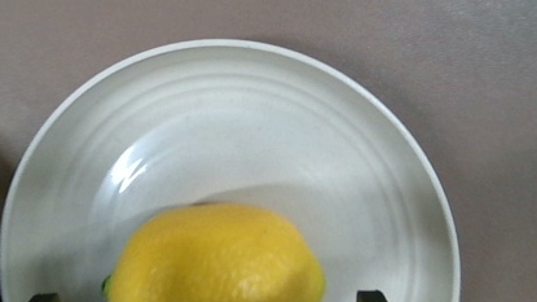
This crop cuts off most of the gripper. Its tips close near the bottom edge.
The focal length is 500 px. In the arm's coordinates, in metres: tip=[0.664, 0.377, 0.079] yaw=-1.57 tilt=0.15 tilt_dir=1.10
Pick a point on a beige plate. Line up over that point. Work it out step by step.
Beige plate: pixel (344, 128)
Spot straight below the gripper: (215, 289)
Error right in the picture ≈ 0.048 m
Error up in the picture ≈ 0.052 m
Picture right, in the arm's axes = (cos(yaw), sin(yaw)) = (cos(-1.57), sin(-1.57)) = (0.001, -1.000)
Picture up, in the arm's axes = (-sin(yaw), cos(yaw)) = (1.000, 0.001)
Move = error right × picture right + error up × picture up = 0.048 × (0.001, -1.000) + 0.052 × (1.000, 0.001) = (0.052, -0.048) m
Goal = tip + move = (0.664, 0.377) + (0.052, -0.048) = (0.716, 0.329) m
Length of the move = √(0.052² + (-0.048)²) = 0.071 m
Lined up before the move (within 0.02 m)? 0.071 ≥ 0.02, so no
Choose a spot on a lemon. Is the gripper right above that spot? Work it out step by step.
Lemon: pixel (215, 285)
Spot straight below the gripper: (215, 289)
Error right in the picture ≈ 0.000 m
Error up in the picture ≈ 0.002 m
Picture right, in the arm's axes = (cos(yaw), sin(yaw)) = (cos(-1.57), sin(-1.57)) = (0.001, -1.000)
Picture up, in the arm's axes = (-sin(yaw), cos(yaw)) = (1.000, 0.001)
Move = error right × picture right + error up × picture up = 0.000 × (0.001, -1.000) + 0.002 × (1.000, 0.001) = (0.002, 0.000) m
Goal = tip + move = (0.664, 0.377) + (0.002, 0.000) = (0.666, 0.377) m
Length of the move = √(0.002² + 0.000²) = 0.002 m
Lined up (within 0.02 m)? 0.002 < 0.02, so yes
